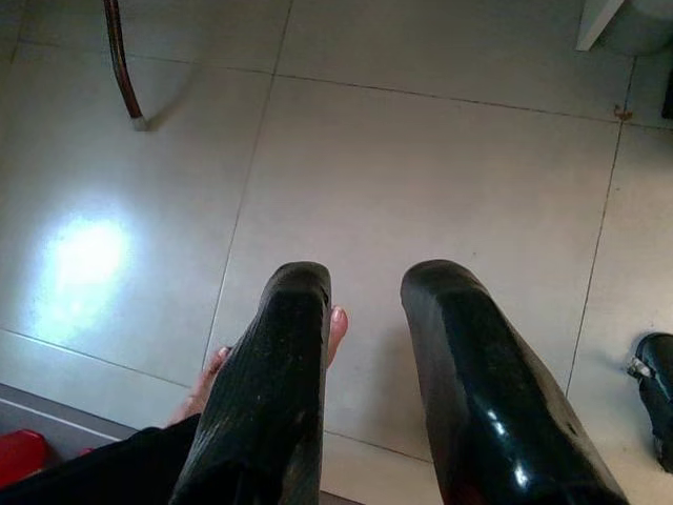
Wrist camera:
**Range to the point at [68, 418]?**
Around 75.8 centimetres.

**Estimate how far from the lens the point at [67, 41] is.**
Around 86.2 centimetres.

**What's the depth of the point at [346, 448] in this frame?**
Around 66.5 centimetres.

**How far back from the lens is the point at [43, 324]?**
Around 78.9 centimetres.

